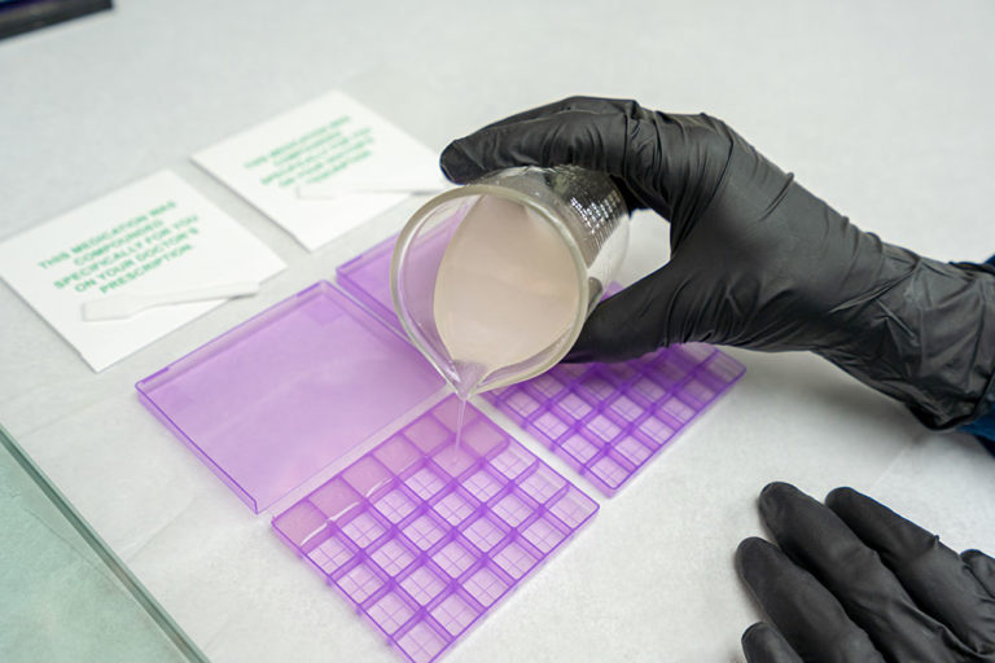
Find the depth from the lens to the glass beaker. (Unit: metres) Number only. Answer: 0.440
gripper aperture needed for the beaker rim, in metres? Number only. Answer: 0.066
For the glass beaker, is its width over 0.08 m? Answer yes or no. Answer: No.
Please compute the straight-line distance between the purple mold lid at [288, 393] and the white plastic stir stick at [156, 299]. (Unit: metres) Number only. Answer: 0.068
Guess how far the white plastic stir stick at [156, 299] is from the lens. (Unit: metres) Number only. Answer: 0.505
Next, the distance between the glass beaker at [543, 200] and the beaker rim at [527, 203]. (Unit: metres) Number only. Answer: 0.037
